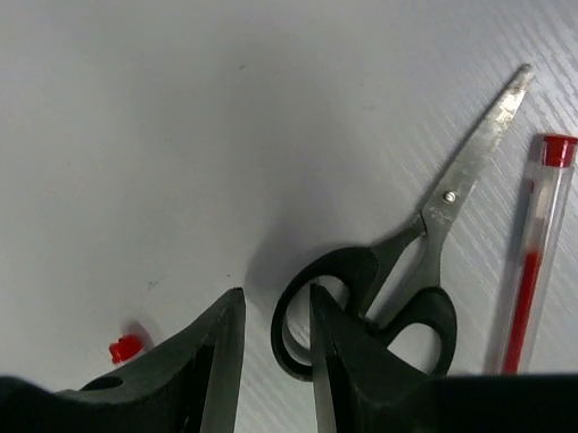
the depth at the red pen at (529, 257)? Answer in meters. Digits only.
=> 0.130
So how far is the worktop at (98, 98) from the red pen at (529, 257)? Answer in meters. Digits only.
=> 0.145
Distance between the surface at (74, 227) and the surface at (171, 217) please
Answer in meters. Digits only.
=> 0.040
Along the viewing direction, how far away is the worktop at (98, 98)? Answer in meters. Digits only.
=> 0.151
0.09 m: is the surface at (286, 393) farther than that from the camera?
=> Yes
